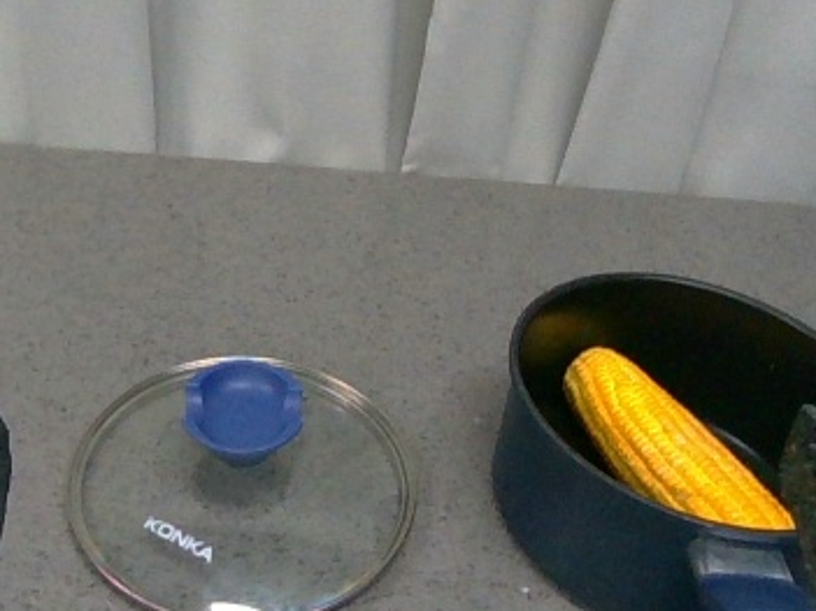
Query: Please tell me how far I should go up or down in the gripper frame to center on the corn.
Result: 21.2 cm down
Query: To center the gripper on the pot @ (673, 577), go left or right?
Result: right
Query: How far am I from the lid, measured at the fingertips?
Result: about 36.8 cm
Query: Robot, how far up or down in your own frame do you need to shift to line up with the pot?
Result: 23.1 cm down
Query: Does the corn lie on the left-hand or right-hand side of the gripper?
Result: right
